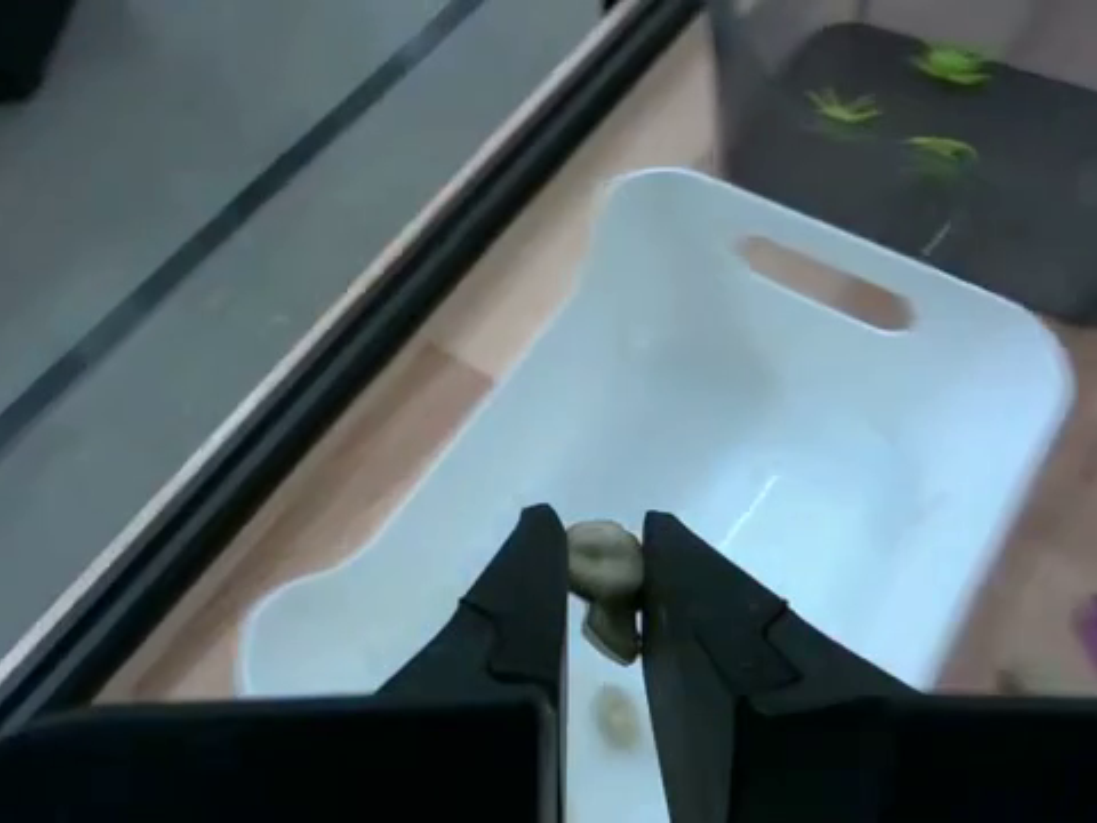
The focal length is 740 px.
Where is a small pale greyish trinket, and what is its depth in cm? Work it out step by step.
Position in the image: (599, 561)
Edges: (602, 520), (611, 659)
Apparent size = sqrt((611 - 602)^2 + (659 - 520)^2) = 139 px
True size ≈ 2.0 cm
Distance from the camera = focal length * true size / apparent size = 740 * 2.0 / 139 = 10.6 cm
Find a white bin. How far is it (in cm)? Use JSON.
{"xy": [759, 458], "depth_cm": 26.4}
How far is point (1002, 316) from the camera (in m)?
0.193
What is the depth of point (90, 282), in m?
1.526
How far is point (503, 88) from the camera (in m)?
1.619
